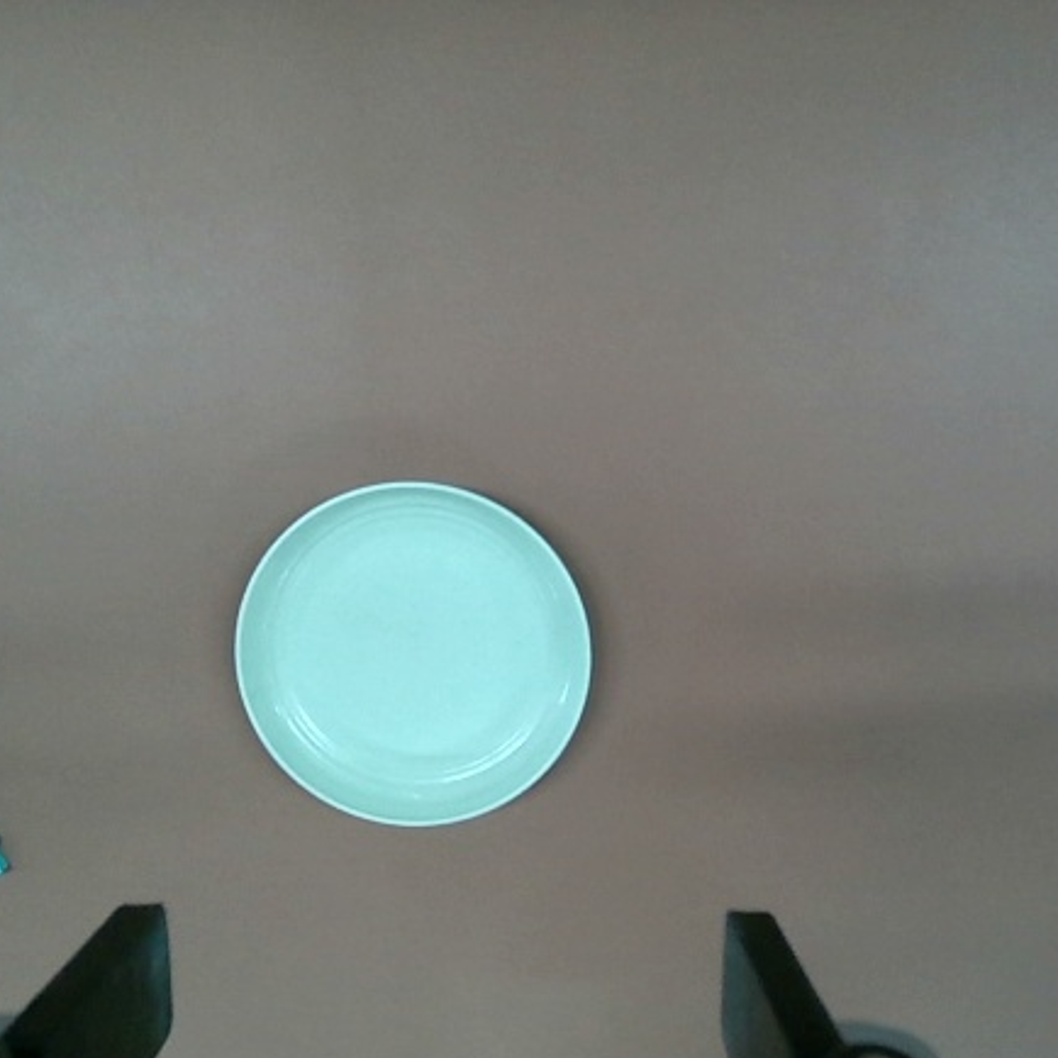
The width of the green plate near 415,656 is 8 in.
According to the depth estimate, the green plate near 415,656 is 21 in from the camera.
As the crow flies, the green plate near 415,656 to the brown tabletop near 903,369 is 12 in.
